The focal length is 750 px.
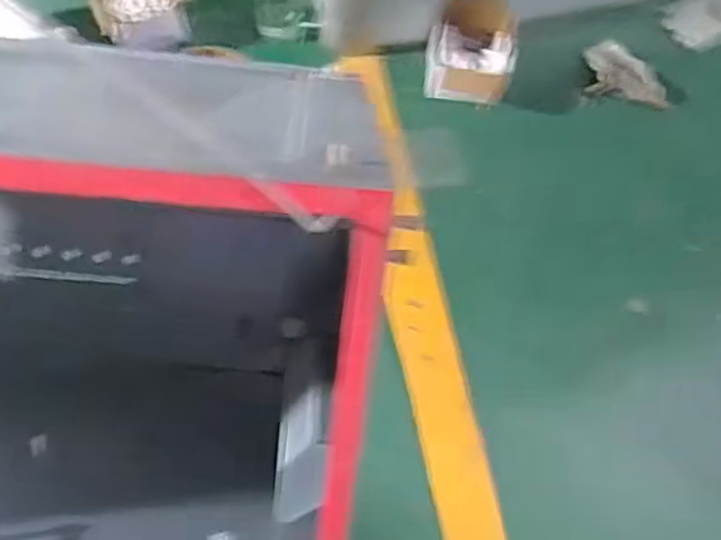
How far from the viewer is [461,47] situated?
1.439 meters

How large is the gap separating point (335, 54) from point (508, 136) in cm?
37.8

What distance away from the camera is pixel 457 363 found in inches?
51.41

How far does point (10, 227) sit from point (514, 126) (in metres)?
0.976

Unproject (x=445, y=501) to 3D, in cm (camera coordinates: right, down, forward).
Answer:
(14.4, 39.4, 126.8)

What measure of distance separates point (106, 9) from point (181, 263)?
87.8 centimetres

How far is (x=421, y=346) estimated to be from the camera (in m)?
1.323

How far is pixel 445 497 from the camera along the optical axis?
4.145 ft

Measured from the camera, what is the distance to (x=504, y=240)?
131.3 cm

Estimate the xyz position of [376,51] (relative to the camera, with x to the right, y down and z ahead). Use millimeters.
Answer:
(31, -426, 1463)

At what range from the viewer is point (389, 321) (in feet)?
4.449

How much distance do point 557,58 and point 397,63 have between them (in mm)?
320

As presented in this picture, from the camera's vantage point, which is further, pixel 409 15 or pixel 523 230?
pixel 409 15

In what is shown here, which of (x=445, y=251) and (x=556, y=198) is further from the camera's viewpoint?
(x=445, y=251)

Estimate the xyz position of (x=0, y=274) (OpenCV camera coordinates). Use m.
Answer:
(-0.335, 0.004, 0.679)

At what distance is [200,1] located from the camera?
5.195 feet

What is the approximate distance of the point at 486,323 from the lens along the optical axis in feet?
4.368

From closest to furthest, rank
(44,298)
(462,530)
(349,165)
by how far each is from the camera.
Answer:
(349,165) < (44,298) < (462,530)

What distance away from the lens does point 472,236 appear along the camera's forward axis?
136.6 cm

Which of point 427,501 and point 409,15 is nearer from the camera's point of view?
point 427,501

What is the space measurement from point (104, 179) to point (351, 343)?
0.473ft

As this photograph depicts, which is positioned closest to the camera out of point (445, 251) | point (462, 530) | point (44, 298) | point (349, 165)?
point (349, 165)

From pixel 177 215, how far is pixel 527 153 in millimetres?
818
